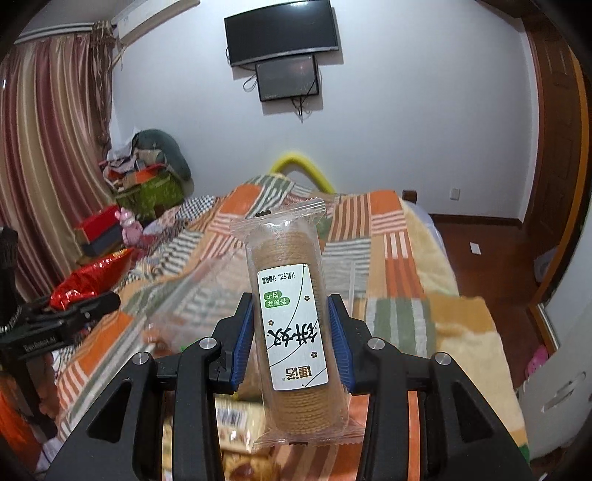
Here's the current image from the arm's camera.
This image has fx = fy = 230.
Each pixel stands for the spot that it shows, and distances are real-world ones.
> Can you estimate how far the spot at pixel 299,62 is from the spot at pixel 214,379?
153.7 cm.
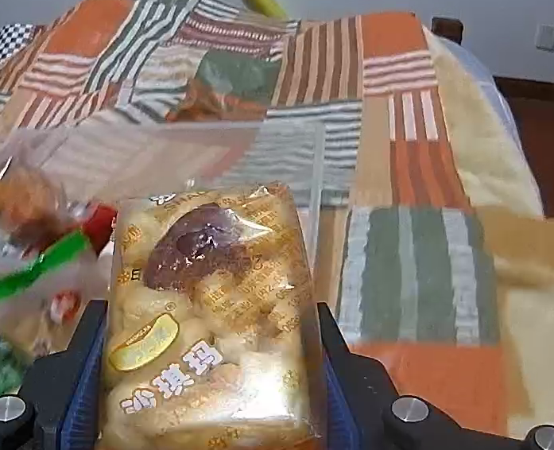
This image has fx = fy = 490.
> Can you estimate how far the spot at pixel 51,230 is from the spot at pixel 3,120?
43.5 cm.
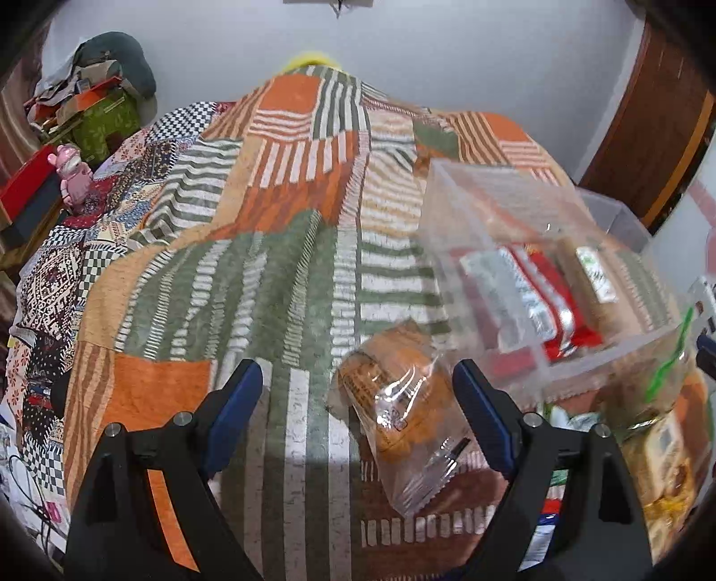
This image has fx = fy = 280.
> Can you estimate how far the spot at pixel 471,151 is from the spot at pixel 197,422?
58.4 cm.
